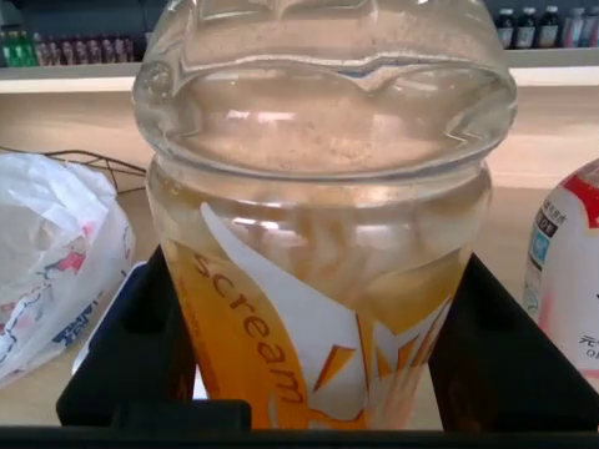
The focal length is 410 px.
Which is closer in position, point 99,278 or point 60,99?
point 99,278

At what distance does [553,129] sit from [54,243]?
61.2 cm

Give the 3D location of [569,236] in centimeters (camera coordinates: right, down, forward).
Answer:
(12.6, 0.6, 19.6)

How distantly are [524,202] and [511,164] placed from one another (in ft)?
0.190

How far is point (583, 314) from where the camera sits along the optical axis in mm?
202

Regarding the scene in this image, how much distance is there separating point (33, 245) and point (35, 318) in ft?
0.745

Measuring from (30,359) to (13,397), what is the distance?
0.035m

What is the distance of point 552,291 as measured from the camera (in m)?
0.210

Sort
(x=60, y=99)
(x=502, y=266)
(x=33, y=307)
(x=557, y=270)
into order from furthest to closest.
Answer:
1. (x=60, y=99)
2. (x=502, y=266)
3. (x=33, y=307)
4. (x=557, y=270)

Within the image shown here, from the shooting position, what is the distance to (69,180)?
0.421m

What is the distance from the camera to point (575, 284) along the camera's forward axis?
0.199 meters

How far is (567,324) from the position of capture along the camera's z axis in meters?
0.209

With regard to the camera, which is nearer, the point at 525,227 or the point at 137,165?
the point at 525,227

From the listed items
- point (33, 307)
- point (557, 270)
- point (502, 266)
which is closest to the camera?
point (557, 270)

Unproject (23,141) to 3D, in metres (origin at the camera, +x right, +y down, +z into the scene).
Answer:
(-0.540, -0.162, 0.761)

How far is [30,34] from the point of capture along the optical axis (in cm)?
196.1

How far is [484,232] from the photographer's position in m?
0.466

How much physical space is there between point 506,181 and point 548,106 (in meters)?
0.102

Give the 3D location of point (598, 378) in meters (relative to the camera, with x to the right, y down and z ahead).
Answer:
(0.152, 0.079, 0.214)

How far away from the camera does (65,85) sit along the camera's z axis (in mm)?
620

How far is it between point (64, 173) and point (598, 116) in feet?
1.994

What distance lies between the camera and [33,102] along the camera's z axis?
2.329 feet

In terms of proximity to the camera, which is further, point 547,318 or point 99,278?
point 99,278
